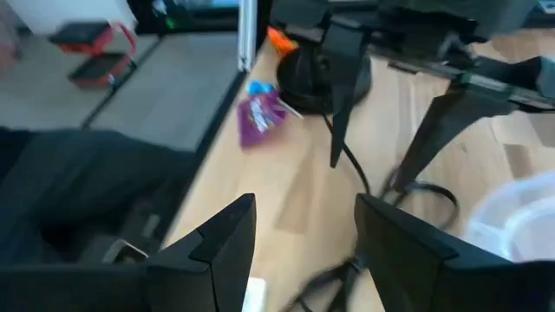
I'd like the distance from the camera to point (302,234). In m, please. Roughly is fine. About 0.26 m
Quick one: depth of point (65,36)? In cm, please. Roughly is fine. About 182 cm
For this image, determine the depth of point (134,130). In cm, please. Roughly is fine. About 167 cm
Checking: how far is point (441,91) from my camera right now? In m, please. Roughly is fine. About 0.34 m
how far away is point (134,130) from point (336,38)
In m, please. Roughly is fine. About 1.77 m
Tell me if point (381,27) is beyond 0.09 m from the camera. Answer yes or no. Yes
